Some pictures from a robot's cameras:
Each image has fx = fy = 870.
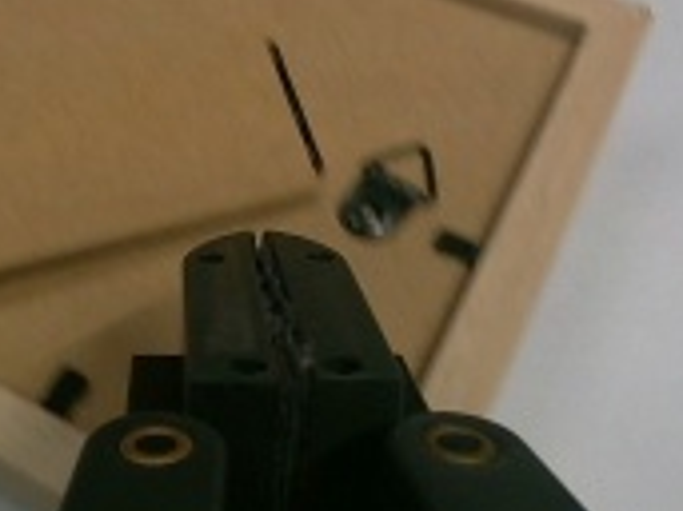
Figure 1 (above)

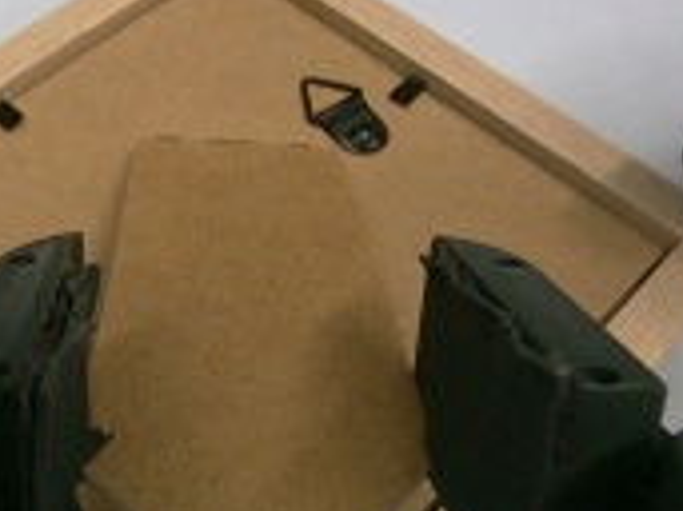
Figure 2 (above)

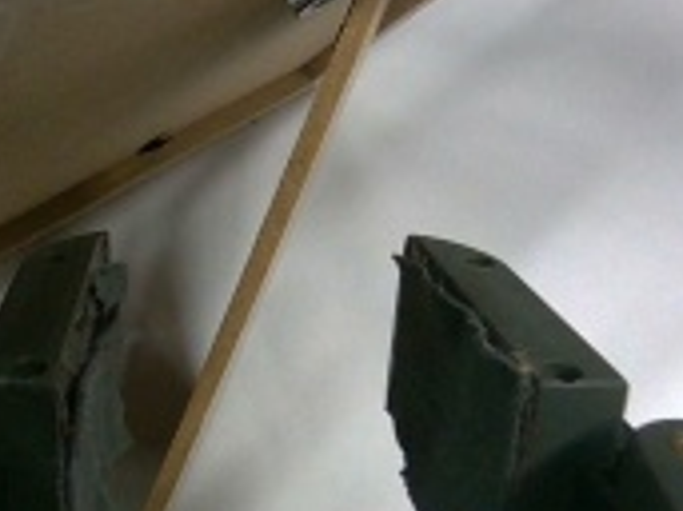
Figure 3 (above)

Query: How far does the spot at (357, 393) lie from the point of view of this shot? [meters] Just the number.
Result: 0.155
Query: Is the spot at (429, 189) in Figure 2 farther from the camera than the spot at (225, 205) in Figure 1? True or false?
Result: true
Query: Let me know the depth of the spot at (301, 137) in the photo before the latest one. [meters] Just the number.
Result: 0.157
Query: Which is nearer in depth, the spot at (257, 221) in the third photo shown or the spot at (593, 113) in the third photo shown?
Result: spot at (257, 221) in the third photo shown
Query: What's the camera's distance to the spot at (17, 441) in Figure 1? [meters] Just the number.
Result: 0.100
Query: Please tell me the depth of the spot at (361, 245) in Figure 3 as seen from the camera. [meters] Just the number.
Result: 0.173
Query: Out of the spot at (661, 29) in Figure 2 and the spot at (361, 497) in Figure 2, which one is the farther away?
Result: spot at (661, 29) in Figure 2
